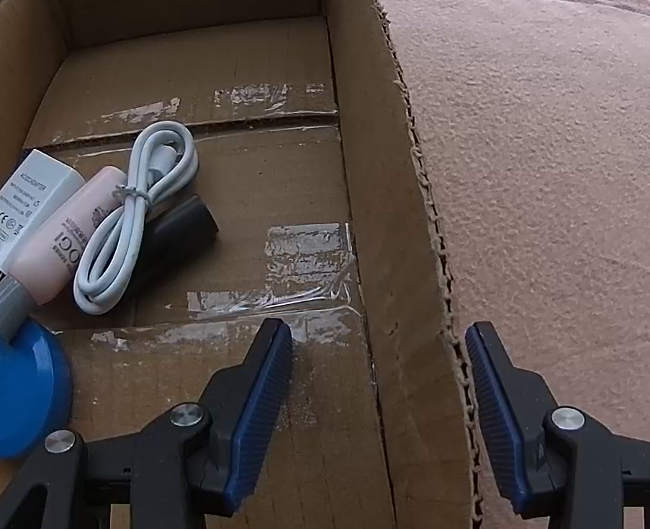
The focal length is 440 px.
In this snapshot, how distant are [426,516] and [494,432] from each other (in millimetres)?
26

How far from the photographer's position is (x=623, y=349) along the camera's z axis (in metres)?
0.130

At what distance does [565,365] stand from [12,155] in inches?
9.55

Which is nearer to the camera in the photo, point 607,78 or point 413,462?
point 413,462

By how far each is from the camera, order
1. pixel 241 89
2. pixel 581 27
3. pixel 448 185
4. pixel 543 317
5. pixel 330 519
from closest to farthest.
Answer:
pixel 330 519 < pixel 543 317 < pixel 448 185 < pixel 241 89 < pixel 581 27

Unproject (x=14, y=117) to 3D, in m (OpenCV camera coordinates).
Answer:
(-0.149, -0.063, 0.166)

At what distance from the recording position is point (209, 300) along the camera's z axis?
144 millimetres

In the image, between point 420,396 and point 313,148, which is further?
point 313,148

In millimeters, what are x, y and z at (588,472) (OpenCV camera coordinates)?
(43, 37, 61)

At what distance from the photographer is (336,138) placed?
170 millimetres

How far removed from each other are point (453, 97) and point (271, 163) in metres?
0.087

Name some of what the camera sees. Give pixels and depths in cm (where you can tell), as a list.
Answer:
- white power adapter [22,207]: 13.6 cm
- cardboard box [396,164]: 10.6 cm
- grey cap [7,307]: 11.4 cm
- coiled white USB cable [134,215]
- round blue disc [11,388]: 11.3 cm

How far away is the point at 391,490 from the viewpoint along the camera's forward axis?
117 millimetres

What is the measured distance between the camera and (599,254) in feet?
0.479

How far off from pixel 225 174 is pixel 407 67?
100 millimetres

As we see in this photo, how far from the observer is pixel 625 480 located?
0.061m

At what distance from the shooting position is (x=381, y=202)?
12.1cm

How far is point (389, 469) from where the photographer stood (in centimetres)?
12.0
